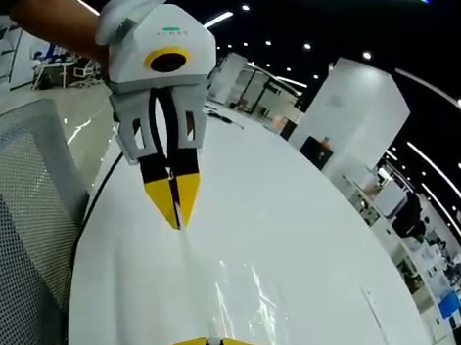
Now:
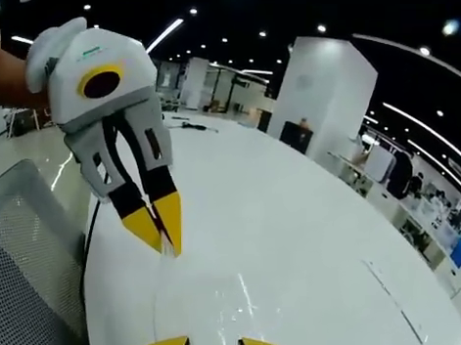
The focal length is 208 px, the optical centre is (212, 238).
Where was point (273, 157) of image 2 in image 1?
[292, 167]
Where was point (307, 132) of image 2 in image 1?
[327, 151]
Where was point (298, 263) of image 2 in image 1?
[301, 275]
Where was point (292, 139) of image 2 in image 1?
[311, 154]
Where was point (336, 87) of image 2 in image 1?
[366, 115]
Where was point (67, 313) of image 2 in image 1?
[51, 274]
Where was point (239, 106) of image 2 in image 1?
[265, 110]
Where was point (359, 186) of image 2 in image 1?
[365, 216]
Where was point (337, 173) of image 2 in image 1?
[348, 198]
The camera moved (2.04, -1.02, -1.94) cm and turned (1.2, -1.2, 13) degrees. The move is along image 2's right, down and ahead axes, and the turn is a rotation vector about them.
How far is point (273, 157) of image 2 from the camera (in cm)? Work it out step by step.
Match in image 1: (292, 167)
Lens distortion: too large to triangulate
Estimated depth ≈ 90.7 cm
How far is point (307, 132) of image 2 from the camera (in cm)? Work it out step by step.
Match in image 1: (327, 151)
Lens distortion: too large to triangulate
Estimated depth ≈ 234.2 cm
